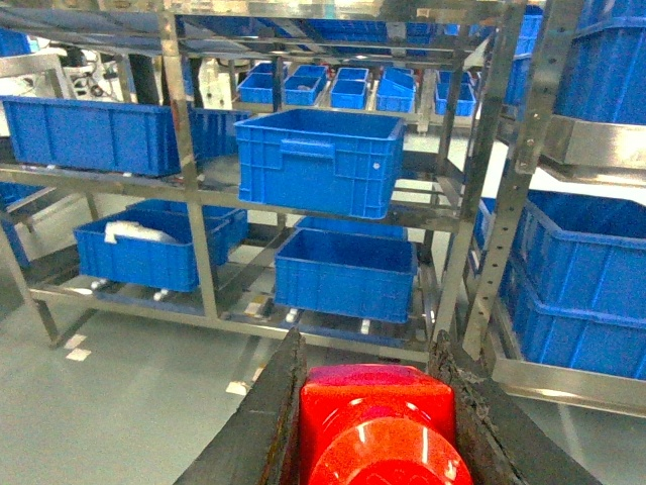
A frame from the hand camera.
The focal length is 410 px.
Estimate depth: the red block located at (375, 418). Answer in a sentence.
The red block located at (375, 418) has a depth from the camera of 7.0 cm.

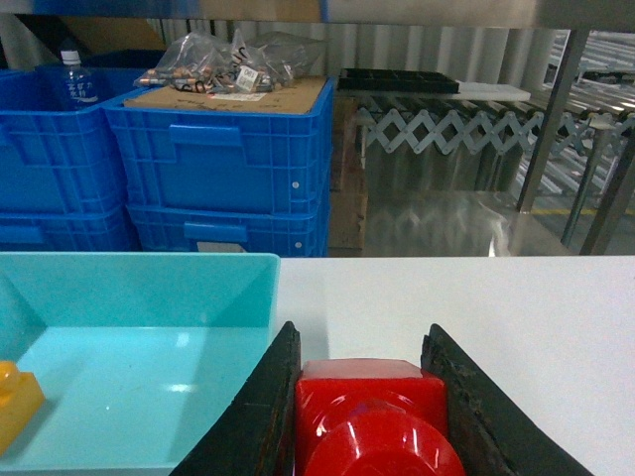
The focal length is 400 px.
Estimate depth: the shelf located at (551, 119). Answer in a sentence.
The shelf located at (551, 119) has a depth from the camera of 124.1 cm.

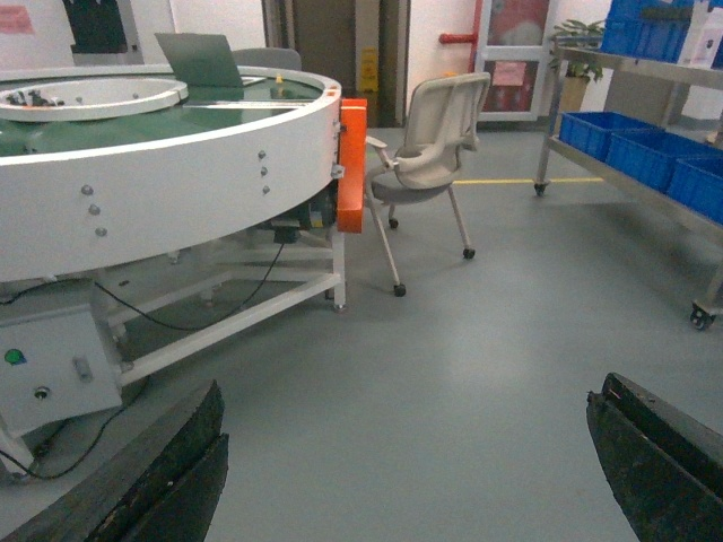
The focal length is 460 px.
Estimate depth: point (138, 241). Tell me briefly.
Point (138, 241) has a depth from the camera of 97.9 cm.

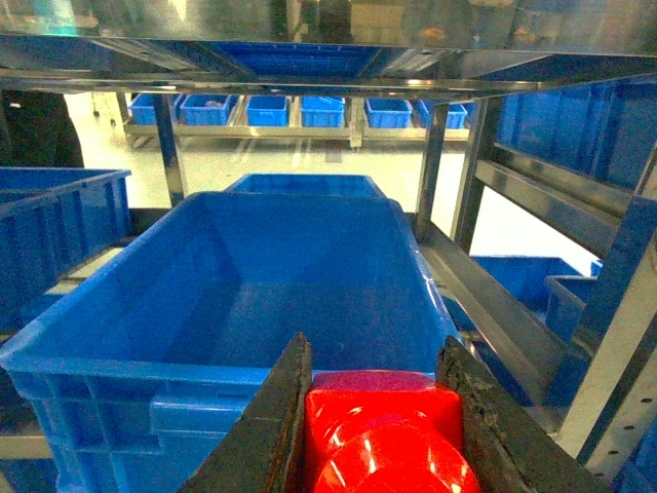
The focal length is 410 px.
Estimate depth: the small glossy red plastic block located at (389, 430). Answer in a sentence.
The small glossy red plastic block located at (389, 430) has a depth from the camera of 6.8 cm.

